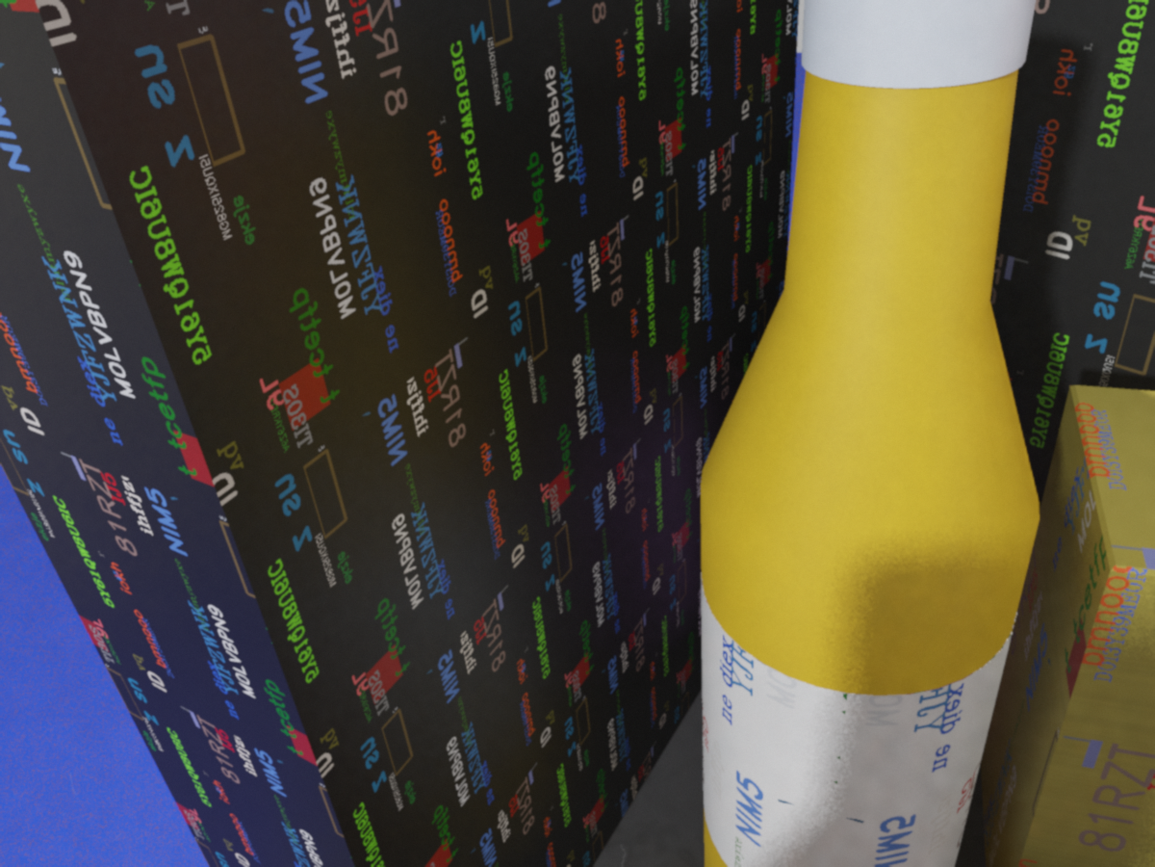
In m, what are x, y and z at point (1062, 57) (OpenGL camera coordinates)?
(0.112, 0.087, -0.223)

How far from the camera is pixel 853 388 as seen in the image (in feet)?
0.484

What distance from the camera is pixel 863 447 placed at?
149 millimetres

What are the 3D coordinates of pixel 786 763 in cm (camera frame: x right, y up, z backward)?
(4.0, -6.3, -18.5)

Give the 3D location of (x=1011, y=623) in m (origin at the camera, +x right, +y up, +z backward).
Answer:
(0.078, -0.034, -0.173)

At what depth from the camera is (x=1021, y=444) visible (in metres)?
0.161

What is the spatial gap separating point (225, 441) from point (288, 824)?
88mm

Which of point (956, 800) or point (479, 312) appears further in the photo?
point (956, 800)

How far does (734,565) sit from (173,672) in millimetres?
98

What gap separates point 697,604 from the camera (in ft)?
0.958

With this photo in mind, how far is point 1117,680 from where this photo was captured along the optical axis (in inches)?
7.08

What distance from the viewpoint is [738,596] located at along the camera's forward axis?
173mm

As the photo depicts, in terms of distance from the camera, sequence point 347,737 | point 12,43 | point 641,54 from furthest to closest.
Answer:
point 641,54 > point 347,737 > point 12,43

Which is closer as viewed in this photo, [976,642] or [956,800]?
[976,642]

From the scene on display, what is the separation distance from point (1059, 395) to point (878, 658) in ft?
0.446

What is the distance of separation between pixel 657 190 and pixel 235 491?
117mm

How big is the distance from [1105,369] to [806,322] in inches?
5.49

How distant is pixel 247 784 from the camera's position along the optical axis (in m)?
0.174

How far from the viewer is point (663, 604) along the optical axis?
267 mm

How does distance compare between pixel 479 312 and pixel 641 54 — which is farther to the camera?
pixel 641 54

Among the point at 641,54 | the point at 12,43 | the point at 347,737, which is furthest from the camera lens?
the point at 641,54

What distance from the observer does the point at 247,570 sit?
5.05 inches

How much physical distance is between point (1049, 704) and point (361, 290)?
166mm
